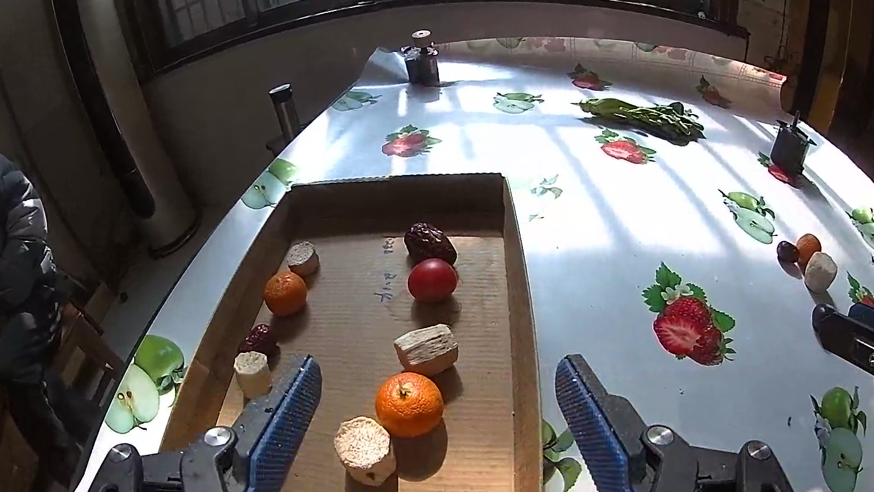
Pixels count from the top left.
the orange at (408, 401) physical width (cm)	3
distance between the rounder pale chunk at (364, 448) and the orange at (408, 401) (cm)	3
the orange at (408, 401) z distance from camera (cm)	18
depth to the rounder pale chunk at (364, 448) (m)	0.17
